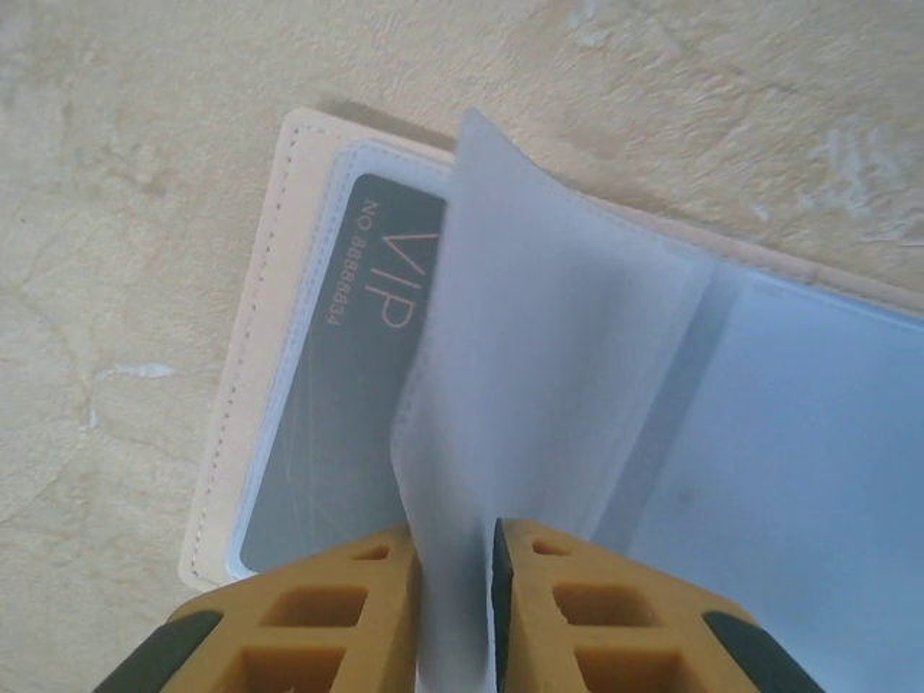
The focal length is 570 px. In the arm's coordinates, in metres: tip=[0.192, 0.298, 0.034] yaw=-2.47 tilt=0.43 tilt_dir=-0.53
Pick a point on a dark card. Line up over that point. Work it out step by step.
Dark card: at (325, 419)
Spot straight below the gripper: (462, 548)
Gap right in the picture: about -0.032 m
Gap up in the picture: about 0.018 m
Picture right, in the arm's axes = (cos(yaw), sin(yaw)) = (cos(-2.47), sin(-2.47)) = (-0.783, -0.622)
Picture up, in the arm's axes = (-sin(yaw), cos(yaw)) = (0.622, -0.783)
Move = gap right * picture right + gap up * picture up = -0.032 * (-0.783, -0.622) + 0.018 * (0.622, -0.783) = (0.036, 0.006) m
Target = tip + move = (0.192, 0.298) + (0.036, 0.006) = (0.228, 0.304) m
Length of the move = sqrt(0.036^2 + 0.006^2) = 0.036 m
Lined up before moving (within 0.02 m)? 0.036 >= 0.02, so no
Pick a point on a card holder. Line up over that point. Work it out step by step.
Card holder: at (809, 462)
Spot straight below the gripper: (462, 548)
Gap right in the picture: about 0.060 m
Gap up in the picture: about 0.013 m
Picture right, in the arm's axes = (cos(yaw), sin(yaw)) = (cos(-2.47), sin(-2.47)) = (-0.783, -0.622)
Picture up, in the arm's axes = (-sin(yaw), cos(yaw)) = (0.622, -0.783)
Move = gap right * picture right + gap up * picture up = 0.060 * (-0.783, -0.622) + 0.013 * (0.622, -0.783) = (-0.039, -0.047) m
Target = tip + move = (0.192, 0.298) + (-0.039, -0.047) = (0.153, 0.251) m
Length of the move = sqrt((-0.039)^2 + (-0.047)^2) = 0.061 m
Lined up before moving (within 0.02 m)? 0.061 >= 0.02, so no
